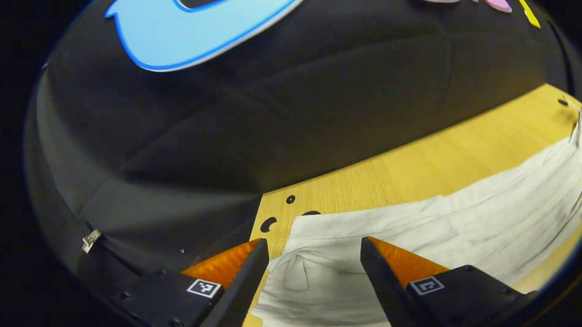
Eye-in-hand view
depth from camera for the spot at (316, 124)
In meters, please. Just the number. 0.304
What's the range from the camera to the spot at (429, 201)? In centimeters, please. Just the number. 24.9
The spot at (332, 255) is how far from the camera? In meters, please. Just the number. 0.252
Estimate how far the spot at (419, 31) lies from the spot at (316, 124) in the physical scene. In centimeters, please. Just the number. 23.6
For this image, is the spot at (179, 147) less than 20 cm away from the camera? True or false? False
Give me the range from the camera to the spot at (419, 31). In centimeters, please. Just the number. 16.3
